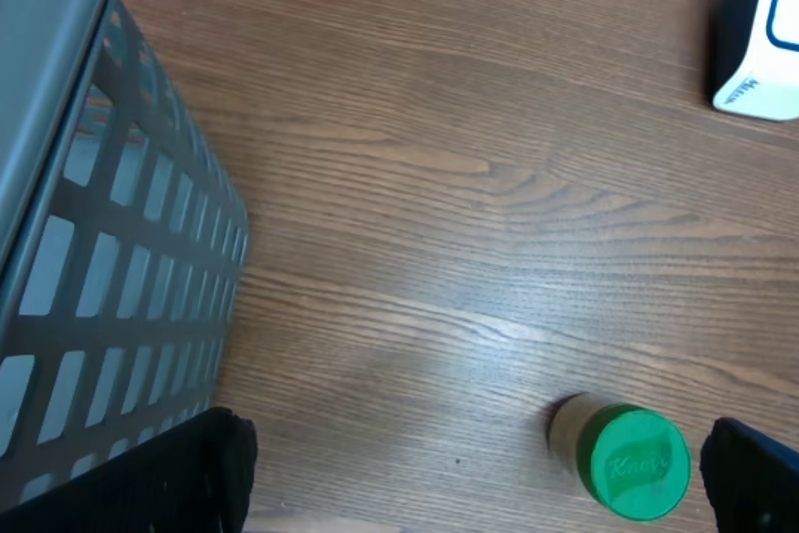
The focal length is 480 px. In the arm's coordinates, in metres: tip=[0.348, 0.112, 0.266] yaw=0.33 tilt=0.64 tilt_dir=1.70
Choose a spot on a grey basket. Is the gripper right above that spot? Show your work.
Grey basket: pixel (100, 296)
Going straight down, the gripper lands at: (416, 371)
Gap right in the image ≈ -0.107 m
Gap up in the image ≈ 0.031 m
Image right, in the arm's axes = (cos(yaw), sin(yaw)) = (cos(0.33), sin(0.33)) = (0.946, 0.324)
Image up, in the arm's axes = (-sin(yaw), cos(yaw)) = (-0.324, 0.946)
Move = gap right × image right + gap up × image up = -0.107 × (0.946, 0.324) + 0.031 × (-0.324, 0.946) = (-0.111, -0.005) m
New position = tip + move = (0.348, 0.112) + (-0.111, -0.005) = (0.237, 0.107) m
Distance to move = √((-0.111)² + (-0.005)²) = 0.111 m
Lined up (within 0.02 m)? 0.111 ≥ 0.02, so no
